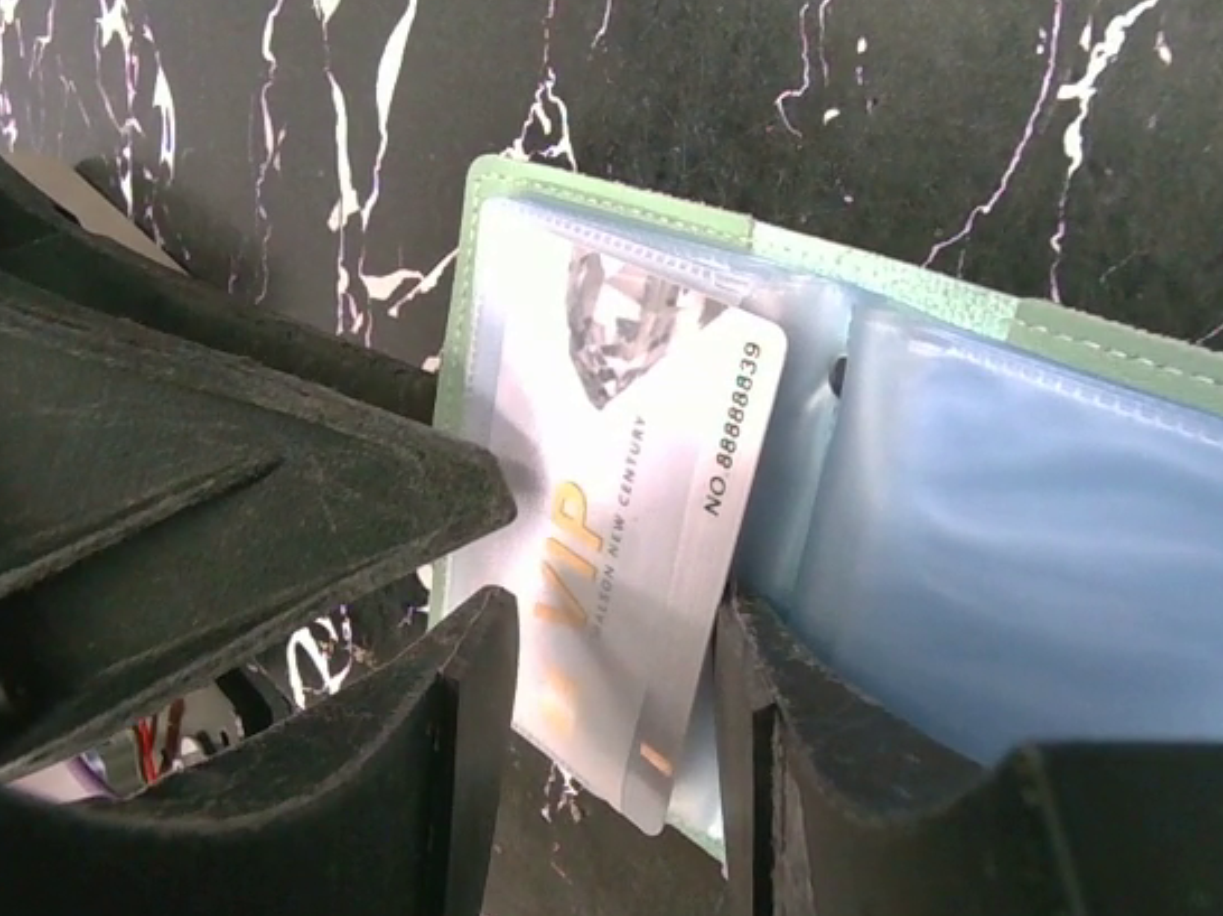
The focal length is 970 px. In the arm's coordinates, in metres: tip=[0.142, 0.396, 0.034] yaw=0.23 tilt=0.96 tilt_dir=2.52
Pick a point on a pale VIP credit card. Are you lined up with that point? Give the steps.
Pale VIP credit card: at (621, 406)
Where the gripper would land if it went straight down: (623, 603)
Gap right in the picture ≈ 0.001 m
Gap up in the picture ≈ 0.031 m
Picture right, in the arm's axes = (cos(yaw), sin(yaw)) = (cos(0.23), sin(0.23)) = (0.974, 0.228)
Picture up, in the arm's axes = (-sin(yaw), cos(yaw)) = (-0.228, 0.974)
Move = gap right · picture right + gap up · picture up = 0.001 · (0.974, 0.228) + 0.031 · (-0.228, 0.974) = (-0.006, 0.030) m
New position = tip + move = (0.142, 0.396) + (-0.006, 0.030) = (0.136, 0.426) m
Distance to move = √((-0.006)² + 0.030²) = 0.031 m
Lined up (within 0.02 m)? 0.031 ≥ 0.02, so no
